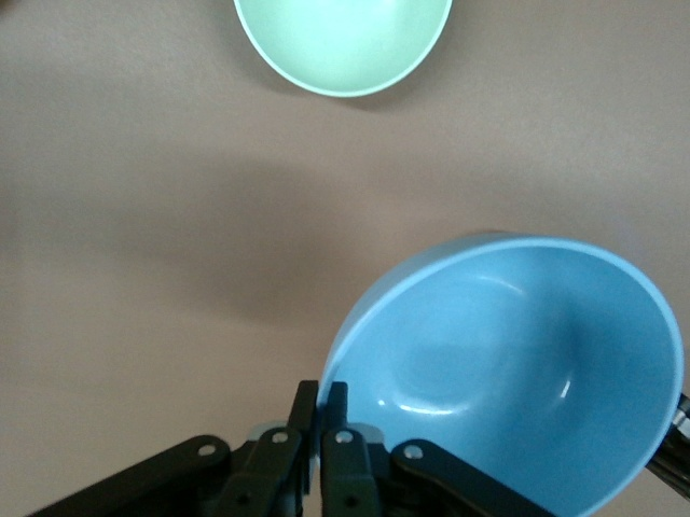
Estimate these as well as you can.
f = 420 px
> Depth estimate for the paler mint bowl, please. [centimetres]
About 30 centimeters.
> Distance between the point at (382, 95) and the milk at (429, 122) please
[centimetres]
No milk visible.
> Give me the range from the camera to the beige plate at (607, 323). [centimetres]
Not in the image.
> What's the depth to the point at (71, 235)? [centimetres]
About 35 centimeters.
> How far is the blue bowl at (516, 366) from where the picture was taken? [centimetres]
About 20 centimeters.
